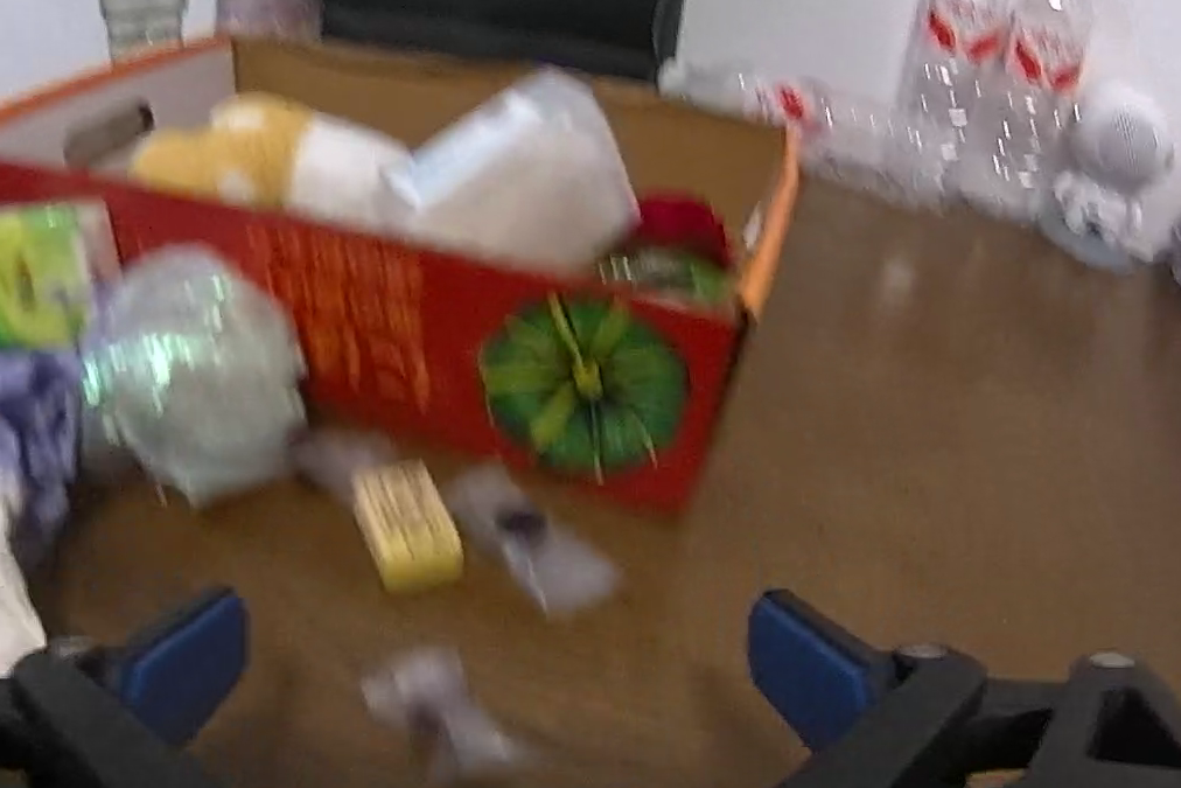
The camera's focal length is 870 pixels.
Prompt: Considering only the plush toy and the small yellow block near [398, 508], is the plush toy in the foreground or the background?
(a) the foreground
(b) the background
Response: b

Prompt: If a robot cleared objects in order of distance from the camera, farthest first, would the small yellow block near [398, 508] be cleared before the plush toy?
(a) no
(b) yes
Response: a

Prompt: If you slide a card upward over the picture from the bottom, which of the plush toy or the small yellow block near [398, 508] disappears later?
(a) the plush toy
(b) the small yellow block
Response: a

